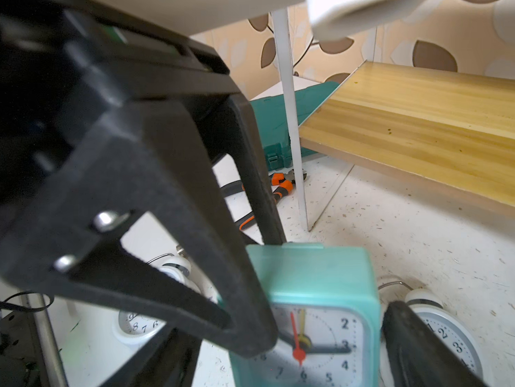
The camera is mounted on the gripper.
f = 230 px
Q1. Do you know how far the fingertips are from the mint clock?
A1. 2.2 cm

Q2. Distance from the end of the fingers to the pliers, please.
A2. 32.7 cm

